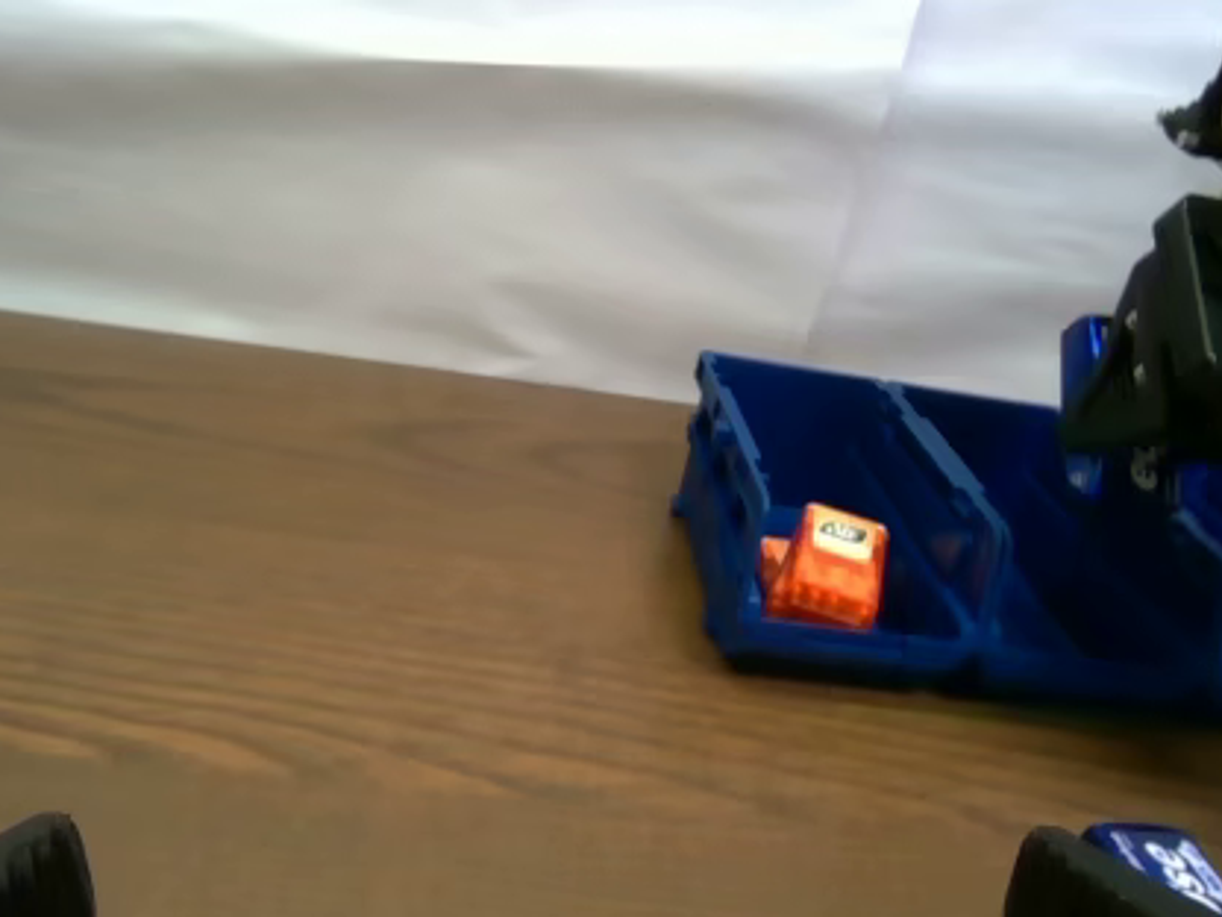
The orange candy at (826, 589) is roughly 4 cm across.
The orange candy at (826, 589) lies at roughly 39 cm from the camera.
